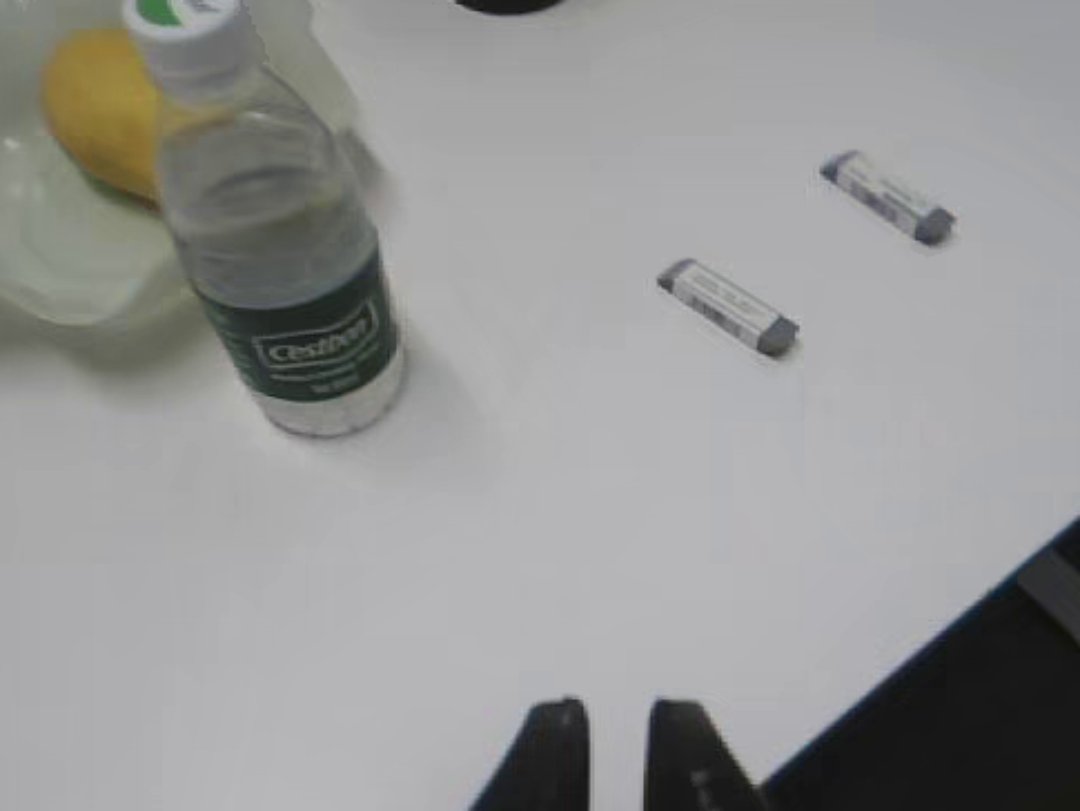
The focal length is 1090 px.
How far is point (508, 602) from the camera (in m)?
0.386
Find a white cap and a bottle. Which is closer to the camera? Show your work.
White cap: at (197, 38), depth ≈ 28.6 cm
Bottle: at (275, 237), depth ≈ 33.6 cm
Depths: 28.6 < 33.6
Closer: white cap
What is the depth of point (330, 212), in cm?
34.3
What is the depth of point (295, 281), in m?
0.351
